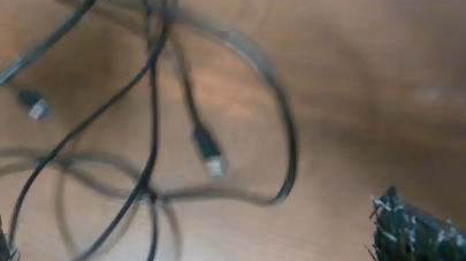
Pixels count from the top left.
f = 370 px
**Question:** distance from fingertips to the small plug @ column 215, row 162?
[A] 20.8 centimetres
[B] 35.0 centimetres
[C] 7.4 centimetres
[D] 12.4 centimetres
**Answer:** A

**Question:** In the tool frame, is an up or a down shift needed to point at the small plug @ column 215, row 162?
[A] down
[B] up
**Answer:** A

